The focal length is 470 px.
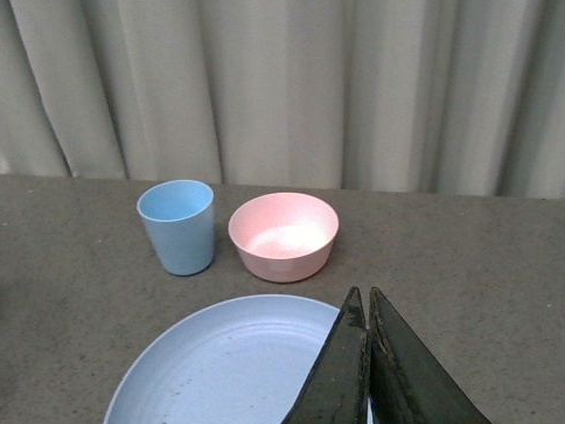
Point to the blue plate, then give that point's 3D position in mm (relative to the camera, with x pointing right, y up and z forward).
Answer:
[209, 388], at (-59, -143, 387)

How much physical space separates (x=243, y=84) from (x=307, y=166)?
0.453 ft

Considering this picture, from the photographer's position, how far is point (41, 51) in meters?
0.57

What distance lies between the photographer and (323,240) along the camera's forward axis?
1.718 ft

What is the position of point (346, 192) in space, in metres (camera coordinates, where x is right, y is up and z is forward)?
(0.089, 0.028, 0.639)

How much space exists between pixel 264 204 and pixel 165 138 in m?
0.18

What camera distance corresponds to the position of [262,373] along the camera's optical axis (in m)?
0.40

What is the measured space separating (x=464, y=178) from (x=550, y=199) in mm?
117

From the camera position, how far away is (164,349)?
40.1cm

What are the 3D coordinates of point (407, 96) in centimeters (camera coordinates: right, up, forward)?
(15.6, 14.4, 56.4)

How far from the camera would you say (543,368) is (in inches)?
15.40

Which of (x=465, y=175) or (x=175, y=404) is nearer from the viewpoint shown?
(x=175, y=404)

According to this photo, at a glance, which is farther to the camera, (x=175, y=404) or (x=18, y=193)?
(x=18, y=193)

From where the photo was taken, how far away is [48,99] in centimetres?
61.4

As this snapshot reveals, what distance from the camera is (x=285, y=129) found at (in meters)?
0.60

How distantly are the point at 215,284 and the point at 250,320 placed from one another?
0.262 feet

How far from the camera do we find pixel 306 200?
552mm

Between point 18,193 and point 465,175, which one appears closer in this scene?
point 465,175
